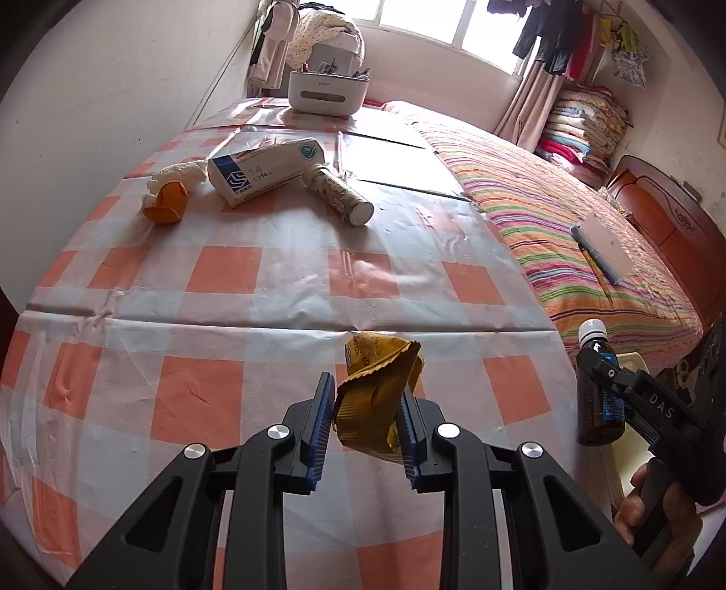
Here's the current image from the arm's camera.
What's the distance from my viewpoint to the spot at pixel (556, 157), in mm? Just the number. 1807
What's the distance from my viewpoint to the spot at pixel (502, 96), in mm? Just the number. 1884
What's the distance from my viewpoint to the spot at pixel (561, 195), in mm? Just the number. 690
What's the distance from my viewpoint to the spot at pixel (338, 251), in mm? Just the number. 242
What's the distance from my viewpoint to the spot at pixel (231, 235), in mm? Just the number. 229
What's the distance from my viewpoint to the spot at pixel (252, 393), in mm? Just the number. 147
